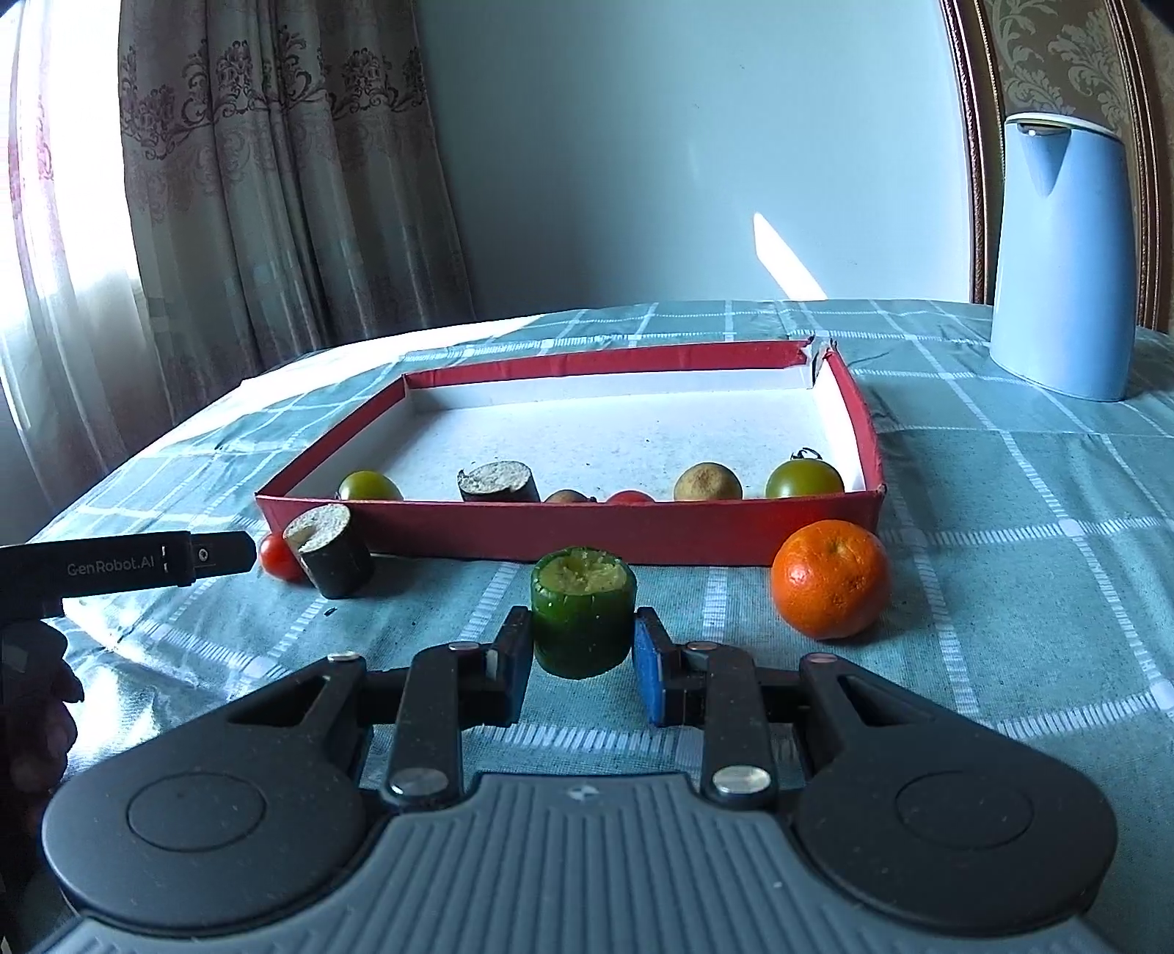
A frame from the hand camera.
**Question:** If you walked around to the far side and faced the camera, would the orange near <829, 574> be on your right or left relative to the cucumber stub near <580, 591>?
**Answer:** left

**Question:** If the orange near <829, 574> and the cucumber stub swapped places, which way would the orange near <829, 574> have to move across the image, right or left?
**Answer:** left

